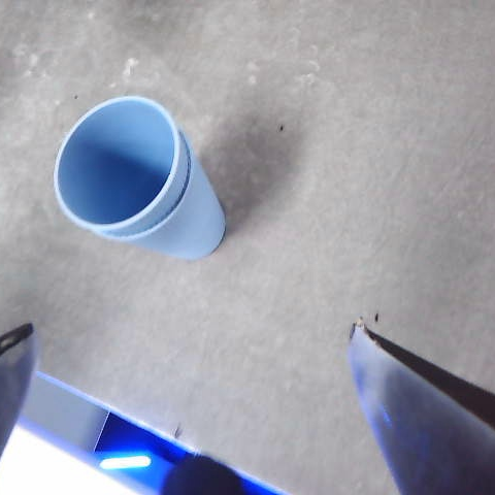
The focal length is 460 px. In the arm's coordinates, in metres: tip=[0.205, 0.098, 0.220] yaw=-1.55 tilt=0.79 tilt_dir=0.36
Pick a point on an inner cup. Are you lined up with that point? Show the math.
Inner cup: pixel (116, 160)
Where the gripper would land, going straight down: (290, 387)
Offset right in the picture ≈ -0.093 m
Offset up in the picture ≈ 0.140 m
Picture right, in the arm's axes = (cos(yaw), sin(yaw)) = (cos(-1.55), sin(-1.55)) = (0.021, -1.000)
Picture up, in the arm's axes = (-sin(yaw), cos(yaw)) = (1.000, 0.021)
Move = offset right × picture right + offset up × picture up = -0.093 × (0.021, -1.000) + 0.140 × (1.000, 0.021) = (0.138, 0.096) m
New position = tip + move = (0.205, 0.098) + (0.138, 0.096) = (0.343, 0.194) m
Length of the move = √(0.138² + 0.096²) = 0.168 m
Lined up (within 0.02 m)? 0.168 ≥ 0.02, so no
